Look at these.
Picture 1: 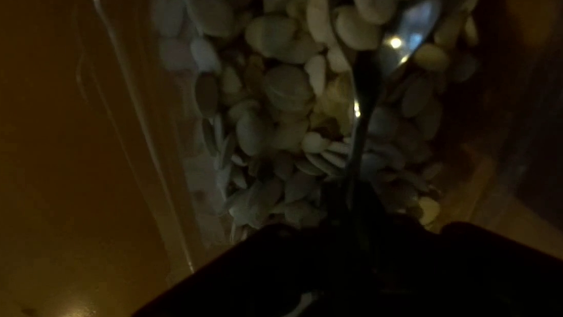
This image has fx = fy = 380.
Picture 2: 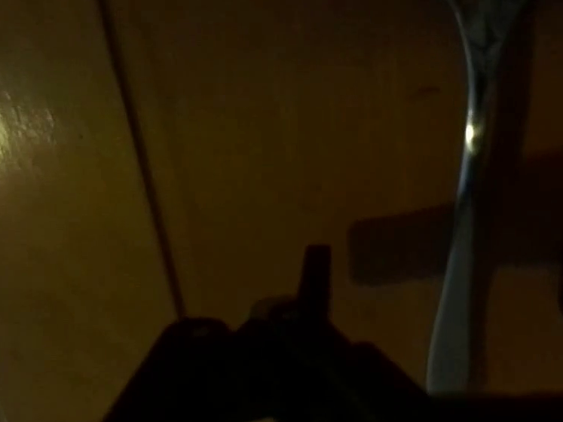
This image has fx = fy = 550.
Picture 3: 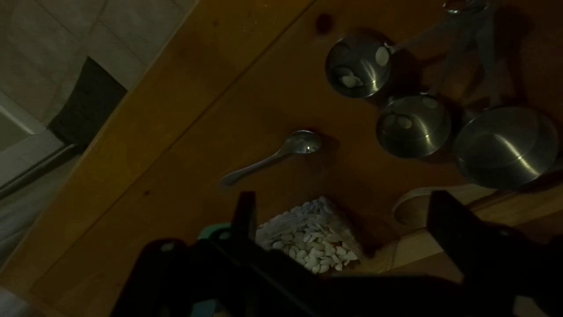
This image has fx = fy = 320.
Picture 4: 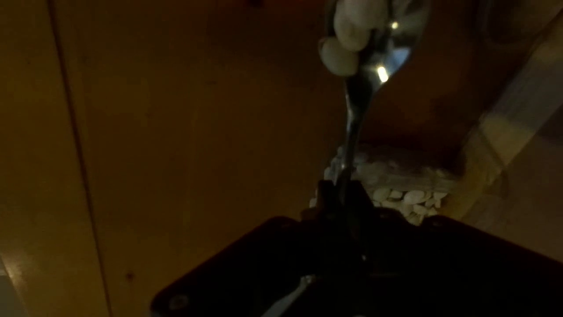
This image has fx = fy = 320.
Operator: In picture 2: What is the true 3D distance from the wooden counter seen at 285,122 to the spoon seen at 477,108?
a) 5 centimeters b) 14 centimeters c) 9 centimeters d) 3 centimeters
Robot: a
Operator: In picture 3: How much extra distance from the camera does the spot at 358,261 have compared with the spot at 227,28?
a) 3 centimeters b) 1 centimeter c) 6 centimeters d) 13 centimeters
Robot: d
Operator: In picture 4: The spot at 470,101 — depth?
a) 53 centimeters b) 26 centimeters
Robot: b
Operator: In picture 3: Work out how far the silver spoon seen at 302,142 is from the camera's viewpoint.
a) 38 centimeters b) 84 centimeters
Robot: a
